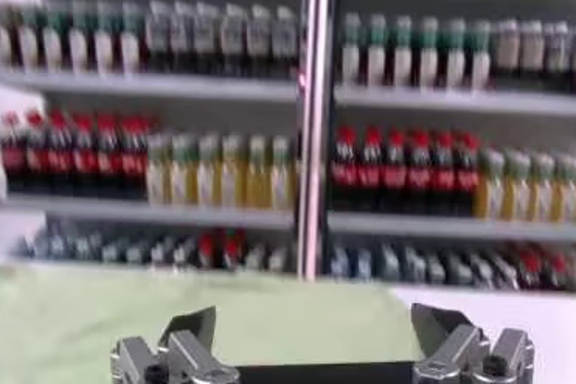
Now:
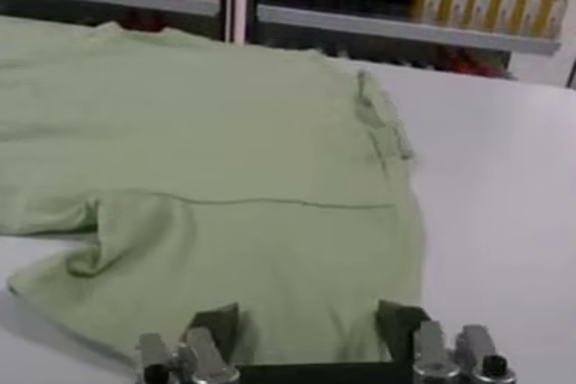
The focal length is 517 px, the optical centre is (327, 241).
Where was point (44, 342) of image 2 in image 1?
out of view
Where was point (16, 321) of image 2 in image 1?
out of view
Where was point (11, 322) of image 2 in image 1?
out of view
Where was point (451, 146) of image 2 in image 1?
hidden
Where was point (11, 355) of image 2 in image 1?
out of view
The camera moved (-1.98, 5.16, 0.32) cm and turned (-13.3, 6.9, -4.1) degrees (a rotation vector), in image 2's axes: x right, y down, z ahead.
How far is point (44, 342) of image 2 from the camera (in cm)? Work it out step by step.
Same point in image 1: out of view, so can't triangulate
Depth by eye ≈ 19.5 cm
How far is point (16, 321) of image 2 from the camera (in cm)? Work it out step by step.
Same point in image 1: out of view, so can't triangulate
Depth by eye ≈ 20.1 cm
